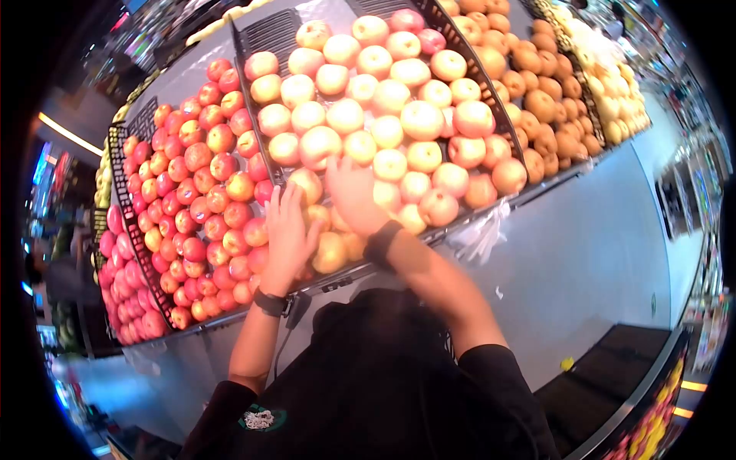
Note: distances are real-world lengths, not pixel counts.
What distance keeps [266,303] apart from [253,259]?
0.661ft

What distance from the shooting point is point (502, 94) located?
0.465 metres

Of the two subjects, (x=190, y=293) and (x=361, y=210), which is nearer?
(x=361, y=210)

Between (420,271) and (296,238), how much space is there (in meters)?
0.205

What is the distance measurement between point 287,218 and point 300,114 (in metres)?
0.225

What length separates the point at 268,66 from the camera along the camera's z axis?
0.381 meters

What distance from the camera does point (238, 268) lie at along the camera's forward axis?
0.485m

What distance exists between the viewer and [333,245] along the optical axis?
45.5 cm

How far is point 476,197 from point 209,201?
620 millimetres

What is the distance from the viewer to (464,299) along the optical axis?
283 millimetres

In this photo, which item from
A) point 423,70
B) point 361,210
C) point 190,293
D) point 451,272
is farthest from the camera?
point 190,293

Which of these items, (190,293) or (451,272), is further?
(190,293)

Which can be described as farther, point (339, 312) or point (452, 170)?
point (339, 312)

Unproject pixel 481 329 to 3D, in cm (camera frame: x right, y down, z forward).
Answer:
(12.7, 11.9, 25.7)

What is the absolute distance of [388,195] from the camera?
1.551 ft

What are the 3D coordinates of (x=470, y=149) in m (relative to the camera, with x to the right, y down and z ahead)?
(0.200, -0.185, 0.470)

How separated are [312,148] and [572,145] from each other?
679 mm

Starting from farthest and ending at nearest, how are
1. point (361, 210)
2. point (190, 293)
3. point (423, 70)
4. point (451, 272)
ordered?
point (190, 293) → point (423, 70) → point (361, 210) → point (451, 272)

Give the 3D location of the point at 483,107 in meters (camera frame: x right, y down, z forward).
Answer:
(0.207, -0.252, 0.392)

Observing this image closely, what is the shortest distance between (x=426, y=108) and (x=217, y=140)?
46.5cm

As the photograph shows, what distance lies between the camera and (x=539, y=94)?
46.9 cm

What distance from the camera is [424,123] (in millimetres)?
418

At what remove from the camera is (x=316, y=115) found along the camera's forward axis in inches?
17.20
